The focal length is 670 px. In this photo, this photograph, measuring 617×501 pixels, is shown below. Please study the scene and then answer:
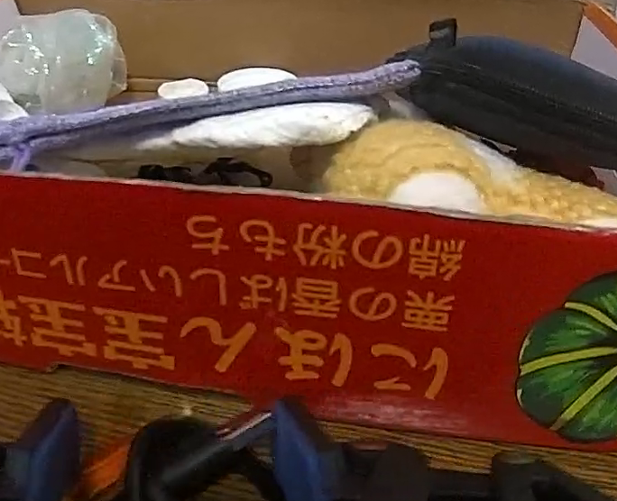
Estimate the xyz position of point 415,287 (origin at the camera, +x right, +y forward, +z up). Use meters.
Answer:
(0.023, 0.143, -0.008)

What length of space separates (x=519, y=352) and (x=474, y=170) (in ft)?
0.151

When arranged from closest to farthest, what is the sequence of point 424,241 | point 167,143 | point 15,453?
point 15,453, point 424,241, point 167,143

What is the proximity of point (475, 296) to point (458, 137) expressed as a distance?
0.173ft

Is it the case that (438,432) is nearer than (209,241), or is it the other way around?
(209,241)

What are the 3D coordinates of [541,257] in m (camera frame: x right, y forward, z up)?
(0.048, 0.133, -0.001)

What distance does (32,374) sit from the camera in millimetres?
182

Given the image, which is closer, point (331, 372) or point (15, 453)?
point (15, 453)

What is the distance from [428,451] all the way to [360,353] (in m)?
0.036

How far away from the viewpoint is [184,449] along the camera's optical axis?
13.5 cm

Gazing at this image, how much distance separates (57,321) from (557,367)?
126 millimetres

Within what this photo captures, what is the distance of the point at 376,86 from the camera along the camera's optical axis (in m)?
0.186

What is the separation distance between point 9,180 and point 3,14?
0.246 metres

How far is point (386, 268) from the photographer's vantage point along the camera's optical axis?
0.141 metres

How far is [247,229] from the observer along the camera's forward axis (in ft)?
0.457

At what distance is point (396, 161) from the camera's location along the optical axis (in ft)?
0.536

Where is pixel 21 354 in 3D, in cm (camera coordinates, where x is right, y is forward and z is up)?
(-8.2, 17.8, -3.0)

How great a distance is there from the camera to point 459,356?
15.2 cm

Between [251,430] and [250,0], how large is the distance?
0.833ft

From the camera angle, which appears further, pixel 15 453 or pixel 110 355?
pixel 110 355

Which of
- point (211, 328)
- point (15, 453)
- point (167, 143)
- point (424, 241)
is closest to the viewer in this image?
point (15, 453)

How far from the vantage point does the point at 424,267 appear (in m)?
0.139

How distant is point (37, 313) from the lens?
165 millimetres
